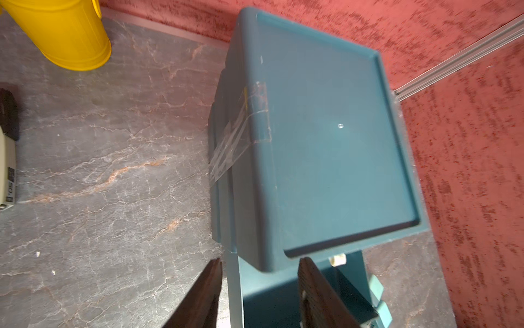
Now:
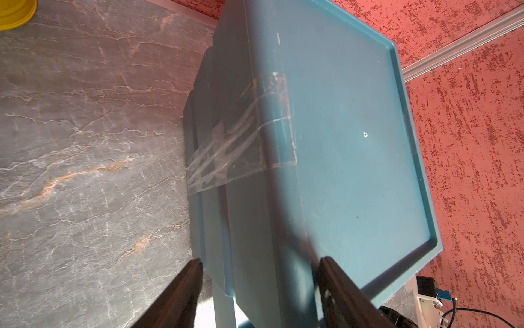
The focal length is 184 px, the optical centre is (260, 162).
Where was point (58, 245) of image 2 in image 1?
[116, 218]
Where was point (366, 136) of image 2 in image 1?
[342, 127]
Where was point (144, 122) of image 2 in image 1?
[178, 129]
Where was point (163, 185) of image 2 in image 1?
[191, 179]
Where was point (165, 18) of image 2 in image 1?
[196, 49]
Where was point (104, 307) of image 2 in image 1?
[145, 270]
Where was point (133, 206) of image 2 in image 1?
[168, 194]
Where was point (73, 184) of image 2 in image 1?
[128, 175]
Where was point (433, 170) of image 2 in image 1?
[467, 176]
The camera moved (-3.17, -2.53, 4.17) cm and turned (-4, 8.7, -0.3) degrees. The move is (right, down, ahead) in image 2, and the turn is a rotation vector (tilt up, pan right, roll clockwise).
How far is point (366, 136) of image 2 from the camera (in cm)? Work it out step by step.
Same point in image 1: (342, 127)
Lens distortion: small
With the camera's turn undone = (342, 127) rotated by (4, -8.7, 0.3) degrees = (312, 116)
Disparity in x = 312 - 366 = -54 px
Pixels from centre = 312 - 260 = 52 px
Depth = (focal length × move right - pixels from centre × move ahead) / disparity = (184 × (-3.17) - 52 × 4.17) / (-54) = (-583.28 - 216.84) / (-54) = -800.12 / (-54) = 14.8 cm
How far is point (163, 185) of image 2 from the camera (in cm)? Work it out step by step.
Same point in image 1: (191, 179)
Lens distortion: small
With the camera's turn undone = (191, 179) rotated by (4, -8.7, 0.3) degrees = (157, 166)
Disparity in y = 166 - 185 = -19 px
Pixels from centre = 166 - 162 = 4 px
Depth = (focal length × move down - pixels from centre × move ahead) / disparity = (184 × (-2.53) - 4 × 4.17) / (-19) = (-465.52 - 16.68) / (-19) = -482.2 / (-19) = 25.4 cm
